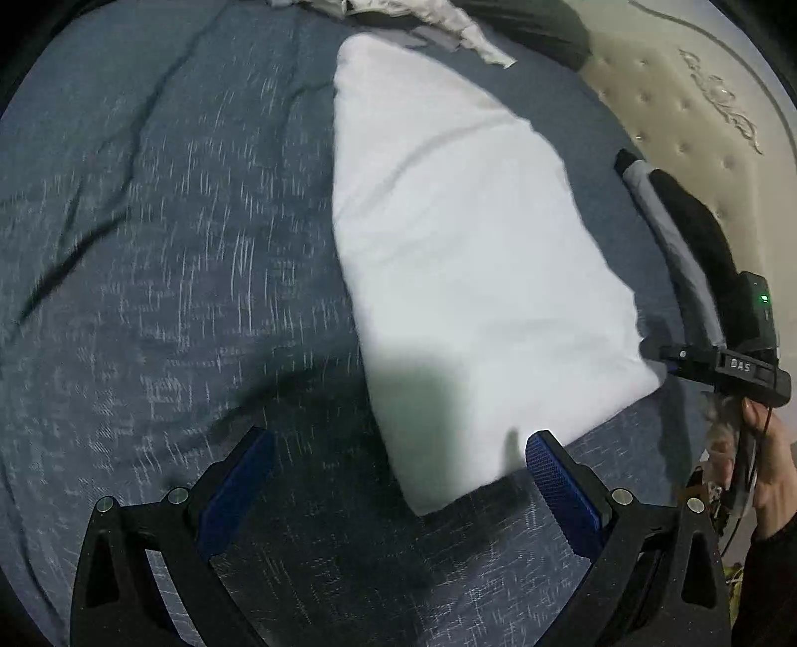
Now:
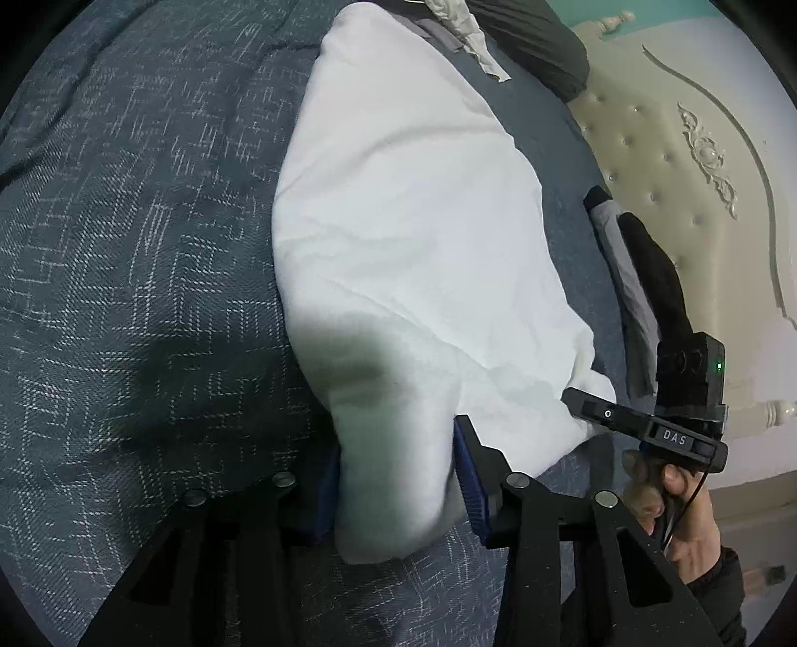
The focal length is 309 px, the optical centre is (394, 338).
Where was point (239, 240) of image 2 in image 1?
[312, 256]
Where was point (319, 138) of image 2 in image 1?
[356, 166]
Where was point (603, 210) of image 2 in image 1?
[634, 171]
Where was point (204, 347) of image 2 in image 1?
[298, 339]
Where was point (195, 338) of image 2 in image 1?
[290, 333]
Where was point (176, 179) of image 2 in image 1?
[251, 218]
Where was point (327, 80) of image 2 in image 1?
[349, 114]
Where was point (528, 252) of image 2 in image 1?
[558, 226]
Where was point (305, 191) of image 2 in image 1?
[356, 211]
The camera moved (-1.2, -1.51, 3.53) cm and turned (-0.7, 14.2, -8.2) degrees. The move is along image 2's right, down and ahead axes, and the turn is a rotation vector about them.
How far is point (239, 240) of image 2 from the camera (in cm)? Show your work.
Same point in image 1: (312, 256)
Lens distortion: too large to triangulate
Depth by eye ≈ 12.0 cm
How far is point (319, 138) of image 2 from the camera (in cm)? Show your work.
Same point in image 1: (356, 166)
Lens distortion: too large to triangulate
Depth by eye ≈ 14.6 cm
